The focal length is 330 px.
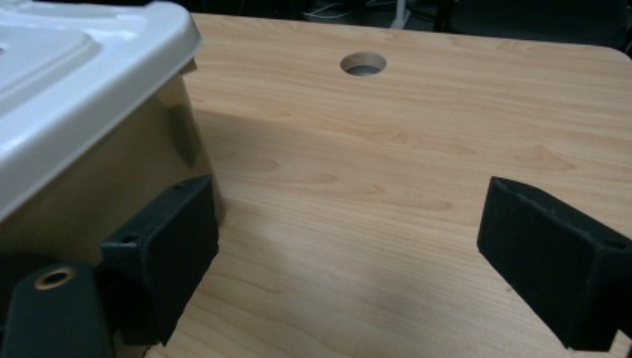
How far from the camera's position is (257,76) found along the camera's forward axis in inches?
13.93

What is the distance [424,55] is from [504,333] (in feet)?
0.924

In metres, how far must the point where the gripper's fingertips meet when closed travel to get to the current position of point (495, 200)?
0.047

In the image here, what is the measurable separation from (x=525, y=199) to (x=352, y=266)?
0.446 ft

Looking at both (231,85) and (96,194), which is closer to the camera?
(96,194)

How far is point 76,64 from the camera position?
13.2 centimetres

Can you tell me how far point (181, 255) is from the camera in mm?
73

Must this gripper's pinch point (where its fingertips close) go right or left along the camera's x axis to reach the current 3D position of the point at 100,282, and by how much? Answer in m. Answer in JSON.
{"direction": "left", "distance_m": 0.049}

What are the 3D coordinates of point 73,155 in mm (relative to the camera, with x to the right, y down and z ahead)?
(-78, -7, 104)

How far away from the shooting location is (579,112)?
0.887 feet

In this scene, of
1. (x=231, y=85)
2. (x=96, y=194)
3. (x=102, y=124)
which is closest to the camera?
(x=102, y=124)

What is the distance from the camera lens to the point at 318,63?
36.0 centimetres

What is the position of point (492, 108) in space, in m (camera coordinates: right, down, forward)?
(0.156, -0.062, 0.285)

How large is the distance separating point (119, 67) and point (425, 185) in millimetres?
198

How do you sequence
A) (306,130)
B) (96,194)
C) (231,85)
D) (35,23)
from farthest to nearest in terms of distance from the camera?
(231,85)
(306,130)
(35,23)
(96,194)

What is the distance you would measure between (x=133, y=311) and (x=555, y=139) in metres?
0.300

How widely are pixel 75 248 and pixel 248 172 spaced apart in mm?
143

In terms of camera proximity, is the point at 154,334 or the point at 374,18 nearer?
the point at 154,334

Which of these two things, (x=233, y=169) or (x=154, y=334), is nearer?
(x=154, y=334)

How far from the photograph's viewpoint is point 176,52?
13.0 centimetres

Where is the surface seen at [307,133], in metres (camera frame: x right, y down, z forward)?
(-0.007, -0.040, 0.285)

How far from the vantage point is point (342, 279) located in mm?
196

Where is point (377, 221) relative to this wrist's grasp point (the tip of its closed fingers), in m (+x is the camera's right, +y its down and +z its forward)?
(0.033, 0.023, 0.108)

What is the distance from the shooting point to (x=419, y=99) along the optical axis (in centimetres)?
30.3

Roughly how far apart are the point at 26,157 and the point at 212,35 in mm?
393

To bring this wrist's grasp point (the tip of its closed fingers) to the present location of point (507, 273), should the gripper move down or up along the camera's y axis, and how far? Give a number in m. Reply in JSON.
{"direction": "down", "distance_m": 0.018}

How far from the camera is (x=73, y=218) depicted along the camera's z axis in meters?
0.127
